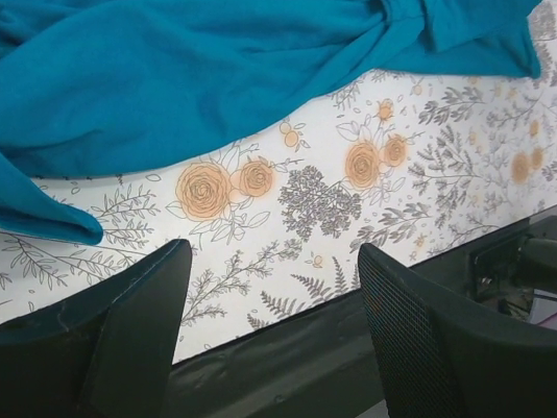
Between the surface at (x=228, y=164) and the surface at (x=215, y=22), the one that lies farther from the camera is the surface at (x=228, y=164).
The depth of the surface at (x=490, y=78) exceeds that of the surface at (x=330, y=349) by 8.2 centimetres.
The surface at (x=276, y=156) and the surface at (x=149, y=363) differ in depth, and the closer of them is the surface at (x=149, y=363).
